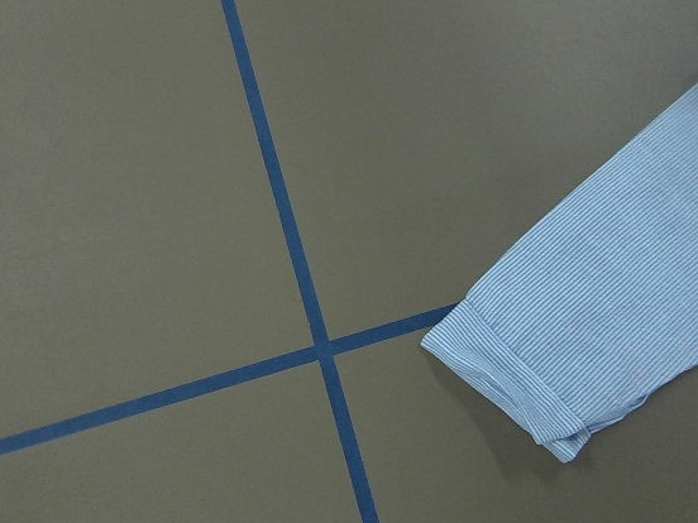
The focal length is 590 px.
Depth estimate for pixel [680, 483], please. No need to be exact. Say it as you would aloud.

Fourteen inches.

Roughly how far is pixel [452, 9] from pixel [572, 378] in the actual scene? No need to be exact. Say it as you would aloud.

Eleven inches.

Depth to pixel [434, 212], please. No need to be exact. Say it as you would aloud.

Sixteen inches.

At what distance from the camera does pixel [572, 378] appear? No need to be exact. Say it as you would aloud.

Fifteen inches.

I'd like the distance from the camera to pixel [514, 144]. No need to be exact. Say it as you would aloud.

Sixteen inches.

